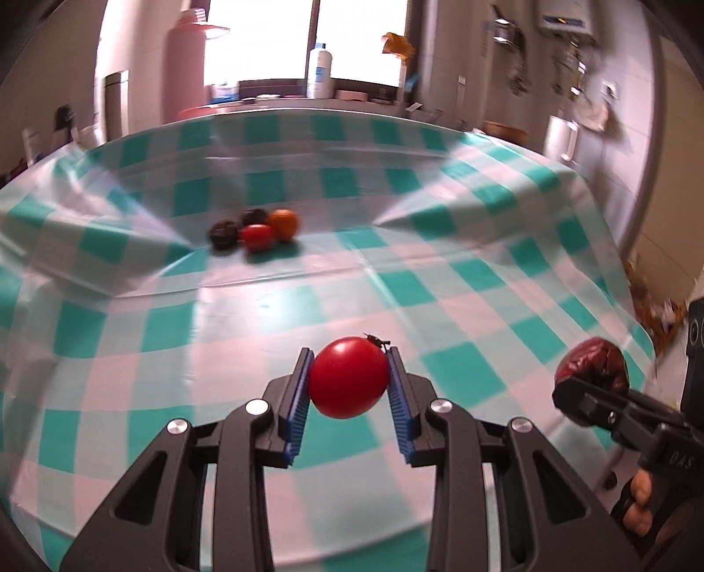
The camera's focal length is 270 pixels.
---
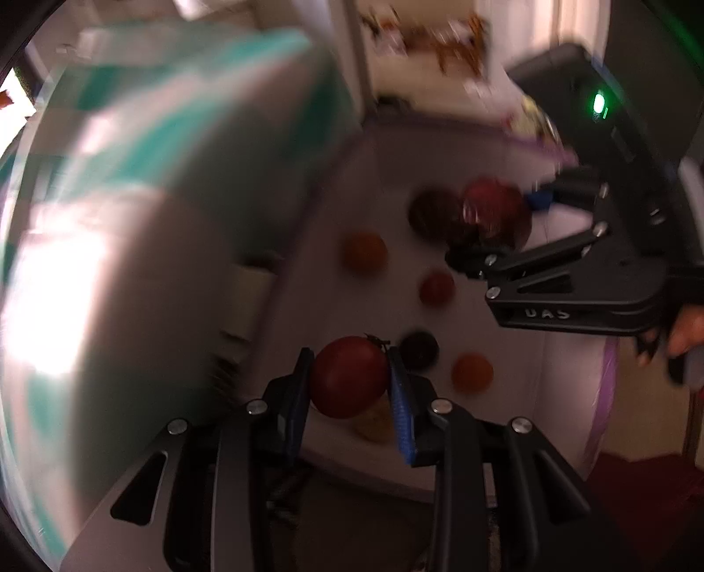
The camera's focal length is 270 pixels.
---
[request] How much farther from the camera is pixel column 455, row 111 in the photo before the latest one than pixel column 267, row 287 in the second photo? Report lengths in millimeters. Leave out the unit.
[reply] 790
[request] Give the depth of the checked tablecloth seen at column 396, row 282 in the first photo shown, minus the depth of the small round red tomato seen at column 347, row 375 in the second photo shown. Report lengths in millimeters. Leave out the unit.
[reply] 185
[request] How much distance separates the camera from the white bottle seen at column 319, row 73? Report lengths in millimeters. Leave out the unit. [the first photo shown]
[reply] 793
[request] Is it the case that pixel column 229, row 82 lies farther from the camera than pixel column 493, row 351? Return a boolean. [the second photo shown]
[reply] False
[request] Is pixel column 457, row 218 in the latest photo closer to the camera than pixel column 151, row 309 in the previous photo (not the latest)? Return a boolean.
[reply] True
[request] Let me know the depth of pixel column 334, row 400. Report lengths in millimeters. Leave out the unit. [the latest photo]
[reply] 95
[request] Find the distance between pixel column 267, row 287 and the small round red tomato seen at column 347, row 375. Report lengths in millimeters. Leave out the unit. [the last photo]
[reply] 104
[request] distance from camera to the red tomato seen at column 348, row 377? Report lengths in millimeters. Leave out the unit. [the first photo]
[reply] 96
